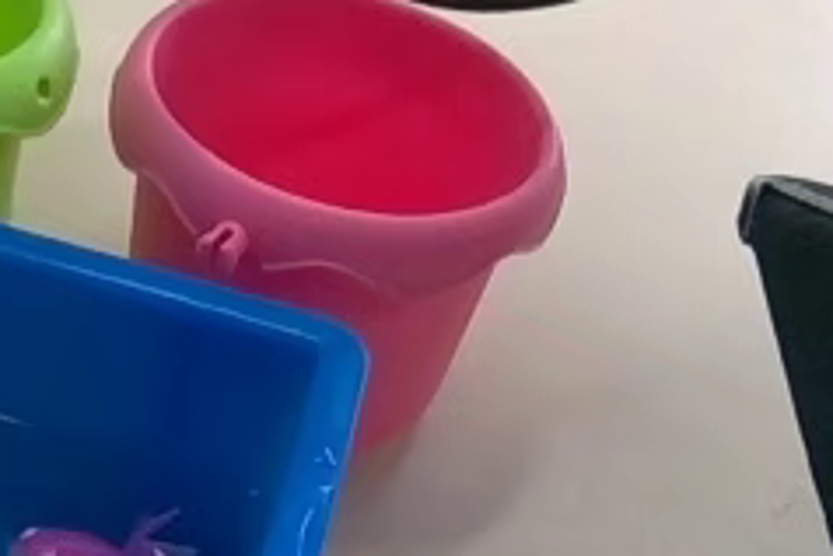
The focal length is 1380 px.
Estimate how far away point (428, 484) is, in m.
0.361
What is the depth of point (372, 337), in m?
0.333
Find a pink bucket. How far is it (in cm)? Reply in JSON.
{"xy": [337, 162], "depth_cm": 40.0}
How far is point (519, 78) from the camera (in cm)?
36.9
